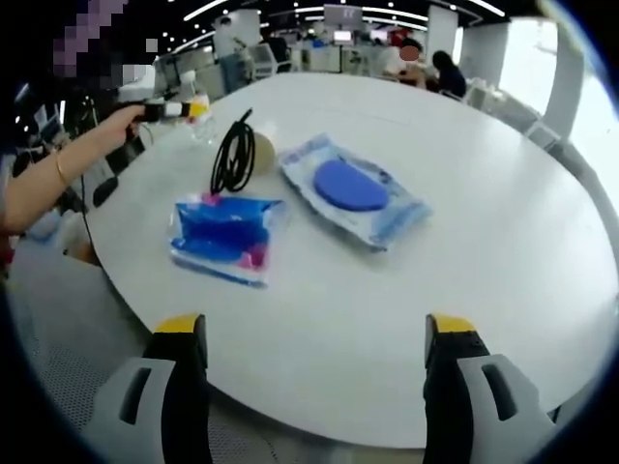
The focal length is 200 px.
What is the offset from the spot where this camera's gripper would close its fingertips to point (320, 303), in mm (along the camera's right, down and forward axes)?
(-5, 12, 49)

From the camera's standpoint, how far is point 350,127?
393mm

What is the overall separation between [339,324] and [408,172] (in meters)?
0.249

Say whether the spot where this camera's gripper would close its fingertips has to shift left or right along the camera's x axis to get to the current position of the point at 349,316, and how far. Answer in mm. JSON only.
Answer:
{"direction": "right", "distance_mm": 20}

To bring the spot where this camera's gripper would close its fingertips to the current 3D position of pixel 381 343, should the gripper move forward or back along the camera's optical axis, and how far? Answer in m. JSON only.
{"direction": "forward", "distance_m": 0.022}

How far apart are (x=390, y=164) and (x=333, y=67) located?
387.4 cm

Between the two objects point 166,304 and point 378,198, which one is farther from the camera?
point 378,198

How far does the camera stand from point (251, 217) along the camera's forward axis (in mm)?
188

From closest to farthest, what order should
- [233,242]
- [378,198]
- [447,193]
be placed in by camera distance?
[233,242] → [378,198] → [447,193]

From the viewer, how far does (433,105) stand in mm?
556

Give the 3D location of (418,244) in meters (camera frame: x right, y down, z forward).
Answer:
(0.118, 0.018, 0.211)

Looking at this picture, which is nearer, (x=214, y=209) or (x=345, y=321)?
(x=345, y=321)

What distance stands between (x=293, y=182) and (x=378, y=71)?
226.5 cm

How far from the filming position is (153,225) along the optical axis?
0.800 feet

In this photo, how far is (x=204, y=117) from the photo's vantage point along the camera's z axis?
331 mm

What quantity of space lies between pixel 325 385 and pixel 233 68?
376.5 centimetres

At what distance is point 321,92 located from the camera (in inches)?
23.18

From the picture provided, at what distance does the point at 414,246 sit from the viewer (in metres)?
0.209

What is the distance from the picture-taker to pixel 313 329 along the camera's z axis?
16.2 centimetres

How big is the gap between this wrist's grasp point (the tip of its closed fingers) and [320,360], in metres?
0.056

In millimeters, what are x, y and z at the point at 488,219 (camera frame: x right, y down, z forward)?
(266, -13, 227)

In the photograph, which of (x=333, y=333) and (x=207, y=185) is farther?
(x=207, y=185)

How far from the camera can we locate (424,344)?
0.143 meters

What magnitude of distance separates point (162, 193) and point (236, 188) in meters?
0.157

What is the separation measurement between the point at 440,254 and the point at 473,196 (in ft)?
0.507

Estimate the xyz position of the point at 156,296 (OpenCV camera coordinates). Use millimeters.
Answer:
(-183, 79, 177)

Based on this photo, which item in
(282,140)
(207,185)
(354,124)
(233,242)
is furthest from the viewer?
(354,124)
